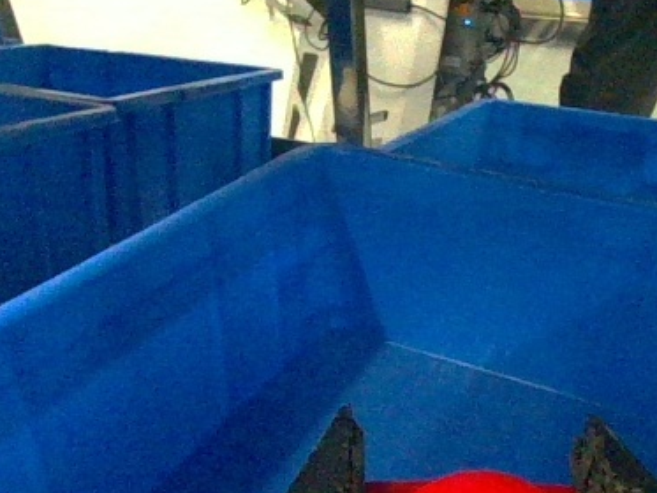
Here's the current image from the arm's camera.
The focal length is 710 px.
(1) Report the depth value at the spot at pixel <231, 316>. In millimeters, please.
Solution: 476 mm
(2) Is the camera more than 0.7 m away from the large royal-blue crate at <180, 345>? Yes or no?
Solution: No
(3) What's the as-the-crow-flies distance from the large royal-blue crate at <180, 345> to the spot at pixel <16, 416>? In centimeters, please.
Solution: 11.1 cm
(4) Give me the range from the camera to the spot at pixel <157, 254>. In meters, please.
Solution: 0.403 m
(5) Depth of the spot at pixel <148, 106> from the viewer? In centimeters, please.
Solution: 81.4 cm
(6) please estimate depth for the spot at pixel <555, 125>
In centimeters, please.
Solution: 87.6 cm
